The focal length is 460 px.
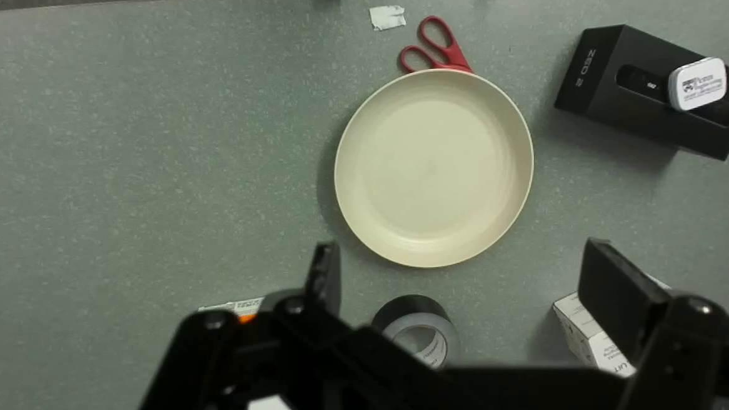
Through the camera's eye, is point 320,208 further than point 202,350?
Yes

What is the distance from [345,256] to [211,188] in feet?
0.641

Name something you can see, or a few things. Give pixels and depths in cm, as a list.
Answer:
- plate (434, 169): 59.7 cm
- tape (409, 306): 61.4 cm

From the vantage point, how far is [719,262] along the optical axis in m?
0.685

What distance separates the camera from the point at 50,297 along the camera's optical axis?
60.6 cm

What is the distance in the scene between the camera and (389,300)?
25.46 inches

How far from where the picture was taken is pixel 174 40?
0.531m

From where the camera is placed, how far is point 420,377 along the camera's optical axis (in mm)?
85

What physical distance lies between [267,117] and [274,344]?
0.485 metres

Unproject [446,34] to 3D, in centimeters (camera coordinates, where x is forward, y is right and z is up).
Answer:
(55.3, 10.0, 20.7)

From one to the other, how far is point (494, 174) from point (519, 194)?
41mm

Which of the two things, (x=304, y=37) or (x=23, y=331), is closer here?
(x=304, y=37)

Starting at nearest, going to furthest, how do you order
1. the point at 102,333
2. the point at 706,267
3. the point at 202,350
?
the point at 202,350, the point at 102,333, the point at 706,267

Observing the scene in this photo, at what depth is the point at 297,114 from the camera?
1.863ft

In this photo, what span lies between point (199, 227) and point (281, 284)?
13.2 centimetres

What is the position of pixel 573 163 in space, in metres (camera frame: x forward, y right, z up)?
(0.614, 0.280, 0.056)

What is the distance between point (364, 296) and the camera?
0.641 metres

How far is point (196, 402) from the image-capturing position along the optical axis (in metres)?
0.085
